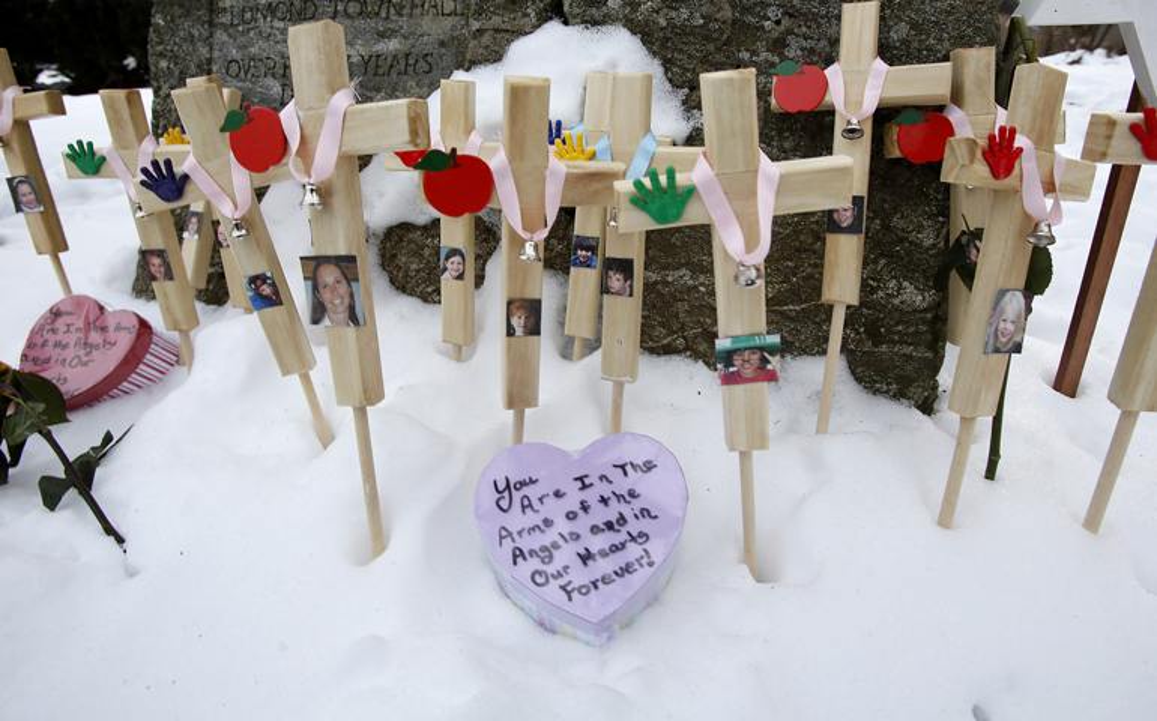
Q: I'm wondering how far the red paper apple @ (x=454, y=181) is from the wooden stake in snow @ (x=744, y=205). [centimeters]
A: 31.2 centimeters
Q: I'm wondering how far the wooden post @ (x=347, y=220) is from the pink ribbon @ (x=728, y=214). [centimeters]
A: 42.3 centimeters
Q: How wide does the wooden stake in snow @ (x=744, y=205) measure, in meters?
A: 0.238 meters
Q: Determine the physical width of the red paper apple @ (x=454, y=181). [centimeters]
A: 6.9 centimeters
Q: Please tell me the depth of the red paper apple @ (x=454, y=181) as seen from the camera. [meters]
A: 0.865 meters
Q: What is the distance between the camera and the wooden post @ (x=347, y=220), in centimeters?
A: 90.2 centimeters
